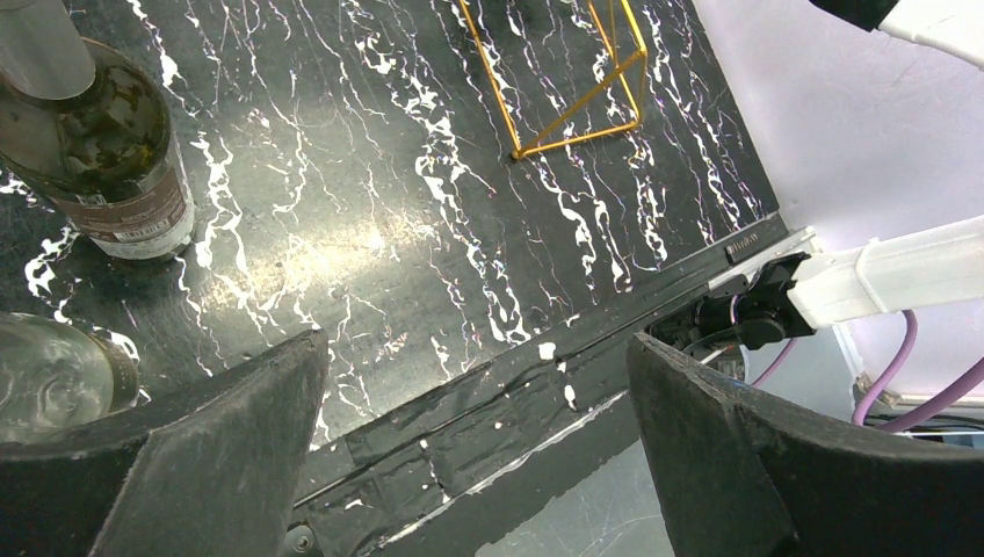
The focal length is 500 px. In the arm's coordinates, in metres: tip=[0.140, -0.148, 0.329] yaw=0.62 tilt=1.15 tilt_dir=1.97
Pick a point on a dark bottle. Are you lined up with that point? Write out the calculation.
Dark bottle: at (87, 136)
Spot straight below the gripper: (315, 376)
Offset right in the image ≈ -0.132 m
Offset up in the image ≈ 0.096 m
Image right, in the arm's axes = (cos(yaw), sin(yaw)) = (cos(0.62), sin(0.62)) = (0.814, 0.581)
Image up, in the arm's axes = (-sin(yaw), cos(yaw)) = (-0.581, 0.814)
Move = offset right * image right + offset up * image up = -0.132 * (0.814, 0.581) + 0.096 * (-0.581, 0.814) = (-0.163, 0.001) m
Target = tip + move = (0.140, -0.148) + (-0.163, 0.001) = (-0.023, -0.147) m
Length of the move = sqrt((-0.163)^2 + 0.001^2) = 0.163 m
Lined up (within 0.02 m)? 0.163 >= 0.02, so no
